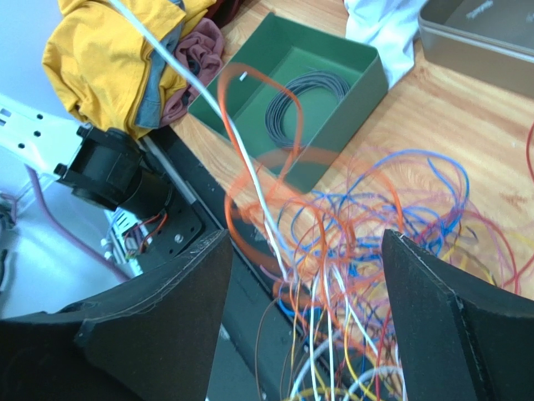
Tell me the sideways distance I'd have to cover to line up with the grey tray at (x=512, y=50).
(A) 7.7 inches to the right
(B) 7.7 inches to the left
A
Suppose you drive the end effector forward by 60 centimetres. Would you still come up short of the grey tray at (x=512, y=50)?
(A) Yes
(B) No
B
